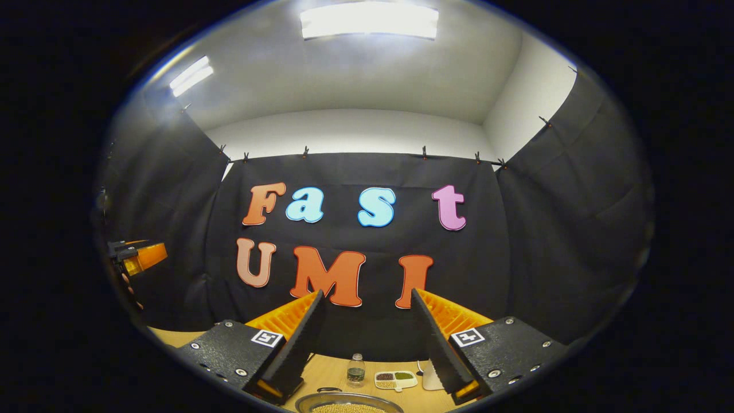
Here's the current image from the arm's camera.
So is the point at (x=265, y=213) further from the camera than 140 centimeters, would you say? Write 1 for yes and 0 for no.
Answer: 0
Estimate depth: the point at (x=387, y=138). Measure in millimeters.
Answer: 1991
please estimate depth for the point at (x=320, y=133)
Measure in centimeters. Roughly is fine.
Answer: 200
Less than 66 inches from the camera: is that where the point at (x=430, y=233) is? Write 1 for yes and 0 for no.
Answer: 1
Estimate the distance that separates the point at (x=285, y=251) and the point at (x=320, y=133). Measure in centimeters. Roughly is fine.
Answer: 175
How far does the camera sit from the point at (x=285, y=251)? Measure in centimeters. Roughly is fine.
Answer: 83
